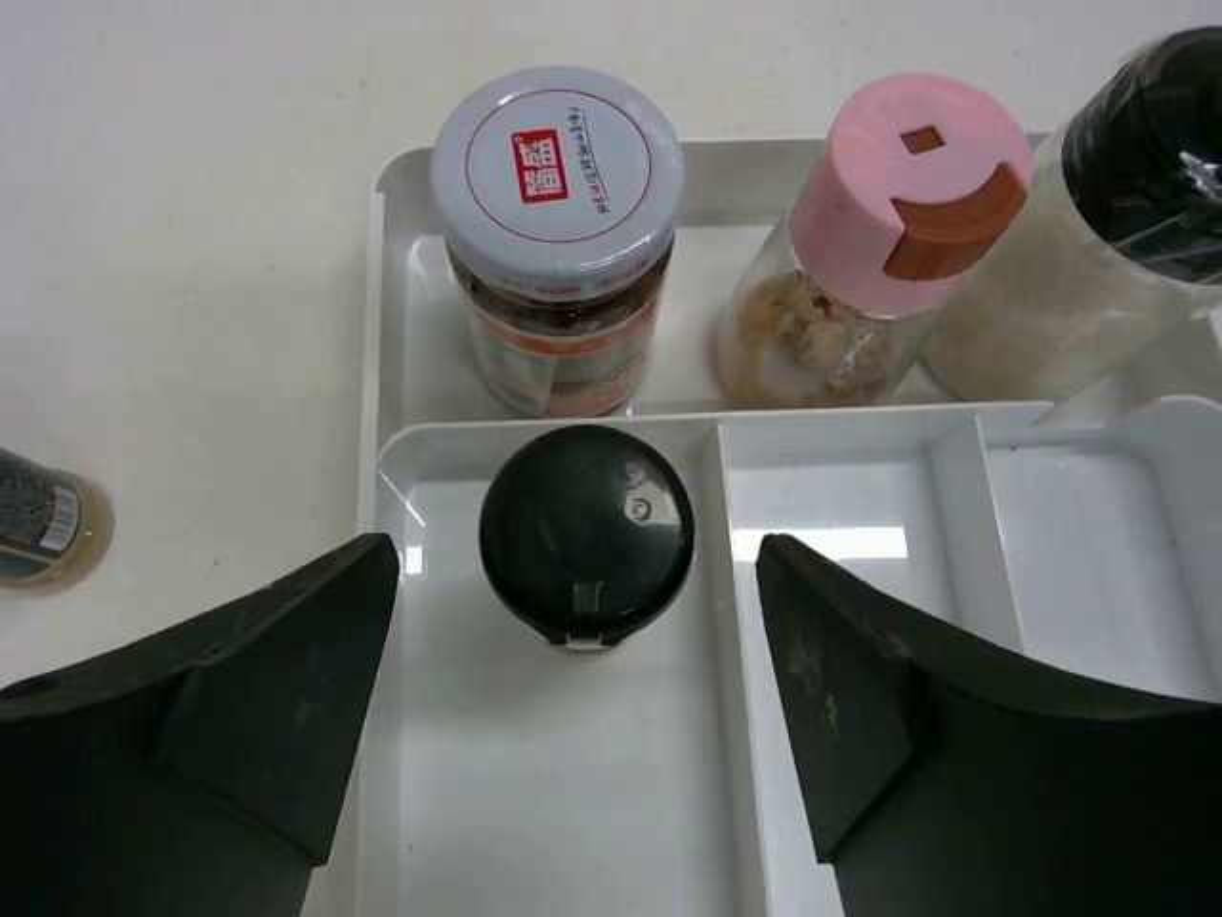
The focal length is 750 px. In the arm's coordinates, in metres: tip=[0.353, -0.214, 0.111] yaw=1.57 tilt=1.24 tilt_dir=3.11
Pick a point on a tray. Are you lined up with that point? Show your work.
Tray: at (541, 782)
Where the gripper would land if lowered straight down: (573, 552)
Offset right in the image ~ -0.007 m
Offset up in the image ~ -0.047 m
Image right, in the arm's axes = (cos(yaw), sin(yaw)) = (cos(1.57), sin(1.57)) = (0.001, 1.000)
Image up, in the arm's axes = (-sin(yaw), cos(yaw)) = (-1.000, 0.001)
Move = offset right * image right + offset up * image up = -0.007 * (0.001, 1.000) + (-0.047) * (-1.000, 0.001) = (0.047, -0.007) m
Goal = tip + move = (0.353, -0.214) + (0.047, -0.007) = (0.400, -0.221) m
Length of the move = sqrt(0.047**2 + (-0.007)**2) = 0.048 m
Lined up (within 0.02 m)? 0.048 >= 0.02, so no
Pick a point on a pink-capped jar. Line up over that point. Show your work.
Pink-capped jar: at (919, 182)
Where the gripper would land if lowered straight down: (573, 552)
Offset right in the image ~ 0.076 m
Offset up in the image ~ 0.080 m
Image right, in the arm's axes = (cos(yaw), sin(yaw)) = (cos(1.57), sin(1.57)) = (0.001, 1.000)
Image up, in the arm's axes = (-sin(yaw), cos(yaw)) = (-1.000, 0.001)
Move = offset right * image right + offset up * image up = 0.076 * (0.001, 1.000) + 0.080 * (-1.000, 0.001) = (-0.080, 0.076) m
Goal = tip + move = (0.353, -0.214) + (-0.080, 0.076) = (0.273, -0.138) m
Length of the move = sqrt((-0.080)**2 + 0.076**2) = 0.110 m
Lined up already (within 0.02 m)? 0.110 >= 0.02, so no
